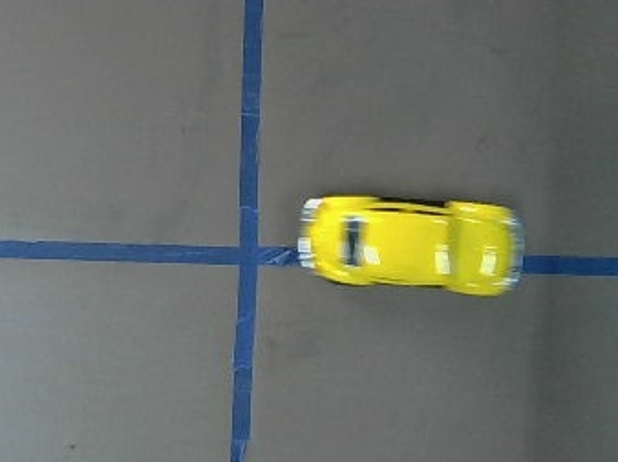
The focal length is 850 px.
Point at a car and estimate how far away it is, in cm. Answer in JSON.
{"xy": [461, 247], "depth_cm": 42.9}
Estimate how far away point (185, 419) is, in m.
0.468
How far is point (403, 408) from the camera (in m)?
0.465
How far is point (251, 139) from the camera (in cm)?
46.0
